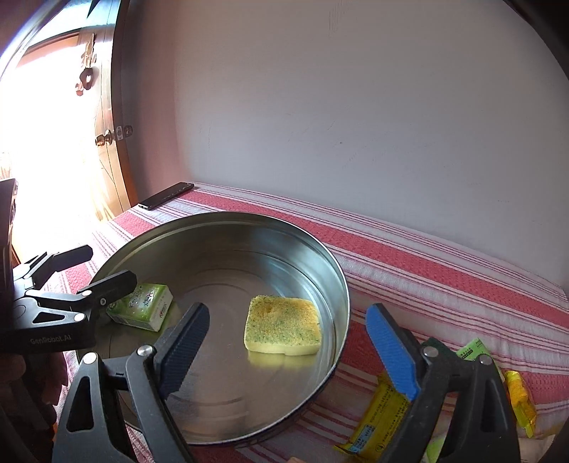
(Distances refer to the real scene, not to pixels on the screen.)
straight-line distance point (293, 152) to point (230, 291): 12.5in
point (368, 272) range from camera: 10.8in
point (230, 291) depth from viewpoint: 9.5in
